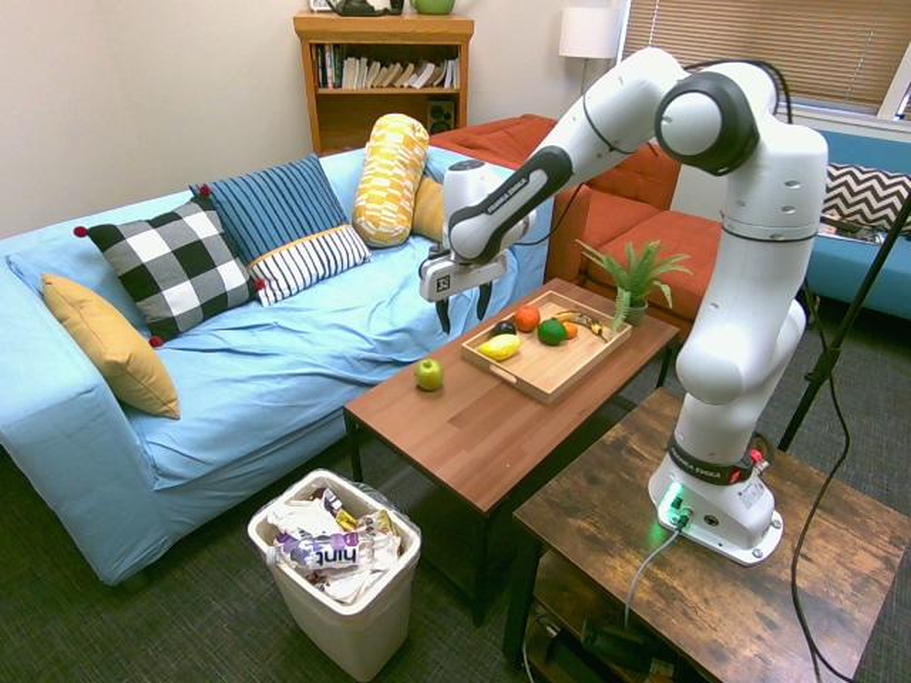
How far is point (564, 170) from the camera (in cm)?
81.4
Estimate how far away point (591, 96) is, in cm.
77.3
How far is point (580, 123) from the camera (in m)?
0.79
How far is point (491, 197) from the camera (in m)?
0.88
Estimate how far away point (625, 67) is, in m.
0.73
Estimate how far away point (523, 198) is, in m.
0.85
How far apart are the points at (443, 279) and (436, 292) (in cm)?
2.8
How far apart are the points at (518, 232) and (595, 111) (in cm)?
26.1
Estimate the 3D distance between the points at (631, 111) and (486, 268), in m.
0.47
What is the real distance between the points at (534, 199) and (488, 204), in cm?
7.7
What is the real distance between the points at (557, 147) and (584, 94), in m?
0.08
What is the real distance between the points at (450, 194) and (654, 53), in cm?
40.6
